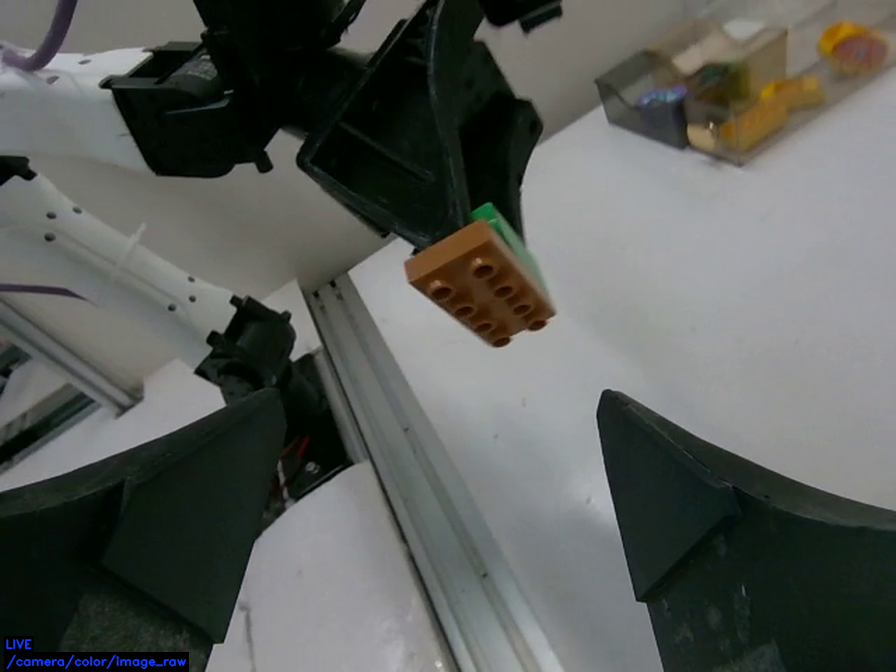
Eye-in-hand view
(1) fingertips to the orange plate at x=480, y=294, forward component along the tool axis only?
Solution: Around 53mm to go.
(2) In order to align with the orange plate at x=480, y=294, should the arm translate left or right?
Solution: Right, no doubt.
